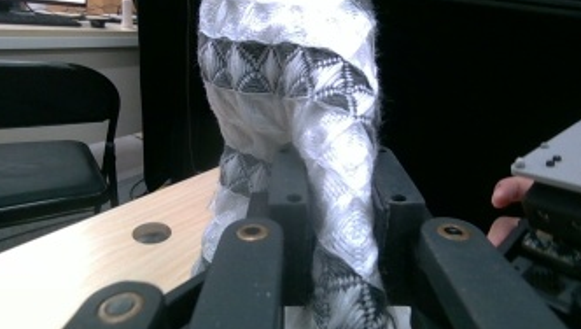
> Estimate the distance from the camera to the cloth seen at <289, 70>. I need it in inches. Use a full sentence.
From the lens, the cloth seen at <289, 70> is about 3.7 inches away.
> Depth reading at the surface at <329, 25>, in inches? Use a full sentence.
The distance between the camera and the surface at <329, 25> comes out to 3.7 inches.
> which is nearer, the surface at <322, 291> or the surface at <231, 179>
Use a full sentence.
Between the surface at <322, 291> and the surface at <231, 179>, the one more in the foreground is the surface at <322, 291>.
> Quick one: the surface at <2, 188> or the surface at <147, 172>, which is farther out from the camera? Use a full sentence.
From the camera's viewpoint, the farther of the surface at <147, 172> and the surface at <2, 188> is the surface at <147, 172>.
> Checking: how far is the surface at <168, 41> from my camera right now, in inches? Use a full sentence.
The picture puts the surface at <168, 41> at a depth of 56.0 inches.
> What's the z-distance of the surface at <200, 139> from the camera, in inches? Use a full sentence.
The distance between the camera and the surface at <200, 139> comes out to 63.5 inches.
